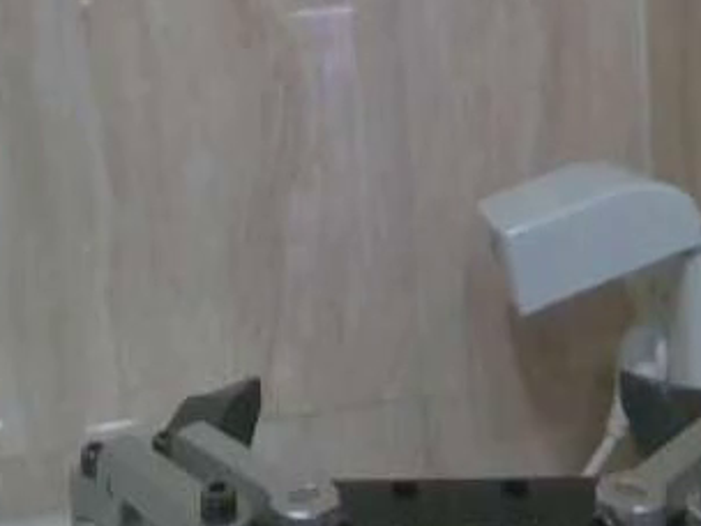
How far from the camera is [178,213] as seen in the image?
512 millimetres

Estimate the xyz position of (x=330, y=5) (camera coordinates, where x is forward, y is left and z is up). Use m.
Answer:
(0.509, 0.013, 0.134)

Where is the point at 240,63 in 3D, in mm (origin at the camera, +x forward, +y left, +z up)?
(508, 74, 103)

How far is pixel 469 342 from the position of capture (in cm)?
52.5

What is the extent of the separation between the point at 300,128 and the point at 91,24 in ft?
0.49

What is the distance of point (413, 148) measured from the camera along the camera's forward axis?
516 millimetres

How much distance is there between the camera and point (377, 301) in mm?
521

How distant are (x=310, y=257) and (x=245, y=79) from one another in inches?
3.99

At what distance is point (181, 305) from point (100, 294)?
0.05 meters

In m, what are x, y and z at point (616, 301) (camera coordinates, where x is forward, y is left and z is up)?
(0.530, -0.195, -0.021)

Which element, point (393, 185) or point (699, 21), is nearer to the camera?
point (699, 21)

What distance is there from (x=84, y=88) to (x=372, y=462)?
0.894ft

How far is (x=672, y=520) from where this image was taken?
131 mm

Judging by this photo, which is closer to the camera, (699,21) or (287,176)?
(699,21)

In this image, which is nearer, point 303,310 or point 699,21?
point 699,21

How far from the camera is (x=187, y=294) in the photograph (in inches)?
20.28

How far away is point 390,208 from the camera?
51.8 centimetres

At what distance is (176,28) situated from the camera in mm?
506

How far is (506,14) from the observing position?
0.51 metres

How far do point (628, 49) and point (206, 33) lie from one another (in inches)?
11.87

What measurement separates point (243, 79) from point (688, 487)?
0.42m
